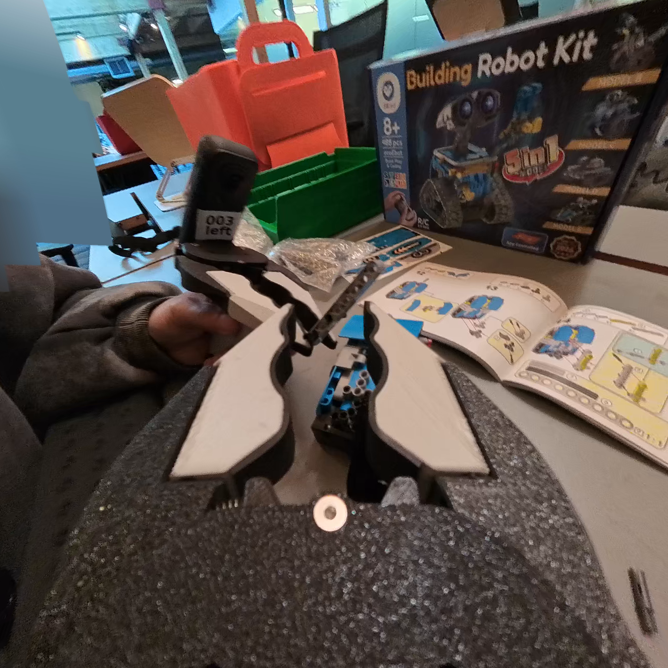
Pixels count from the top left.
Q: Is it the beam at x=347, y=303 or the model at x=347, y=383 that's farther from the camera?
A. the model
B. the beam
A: A
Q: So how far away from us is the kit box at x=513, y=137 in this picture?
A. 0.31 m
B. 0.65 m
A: A
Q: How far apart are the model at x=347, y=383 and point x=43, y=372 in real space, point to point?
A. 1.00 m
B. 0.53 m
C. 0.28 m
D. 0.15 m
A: C
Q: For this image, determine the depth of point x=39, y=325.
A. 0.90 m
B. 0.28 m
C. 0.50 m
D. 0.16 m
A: B
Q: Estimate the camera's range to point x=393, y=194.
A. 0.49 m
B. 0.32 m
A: A
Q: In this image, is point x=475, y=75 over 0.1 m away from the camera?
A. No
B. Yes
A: B
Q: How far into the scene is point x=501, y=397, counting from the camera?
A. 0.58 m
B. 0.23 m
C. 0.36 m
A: B
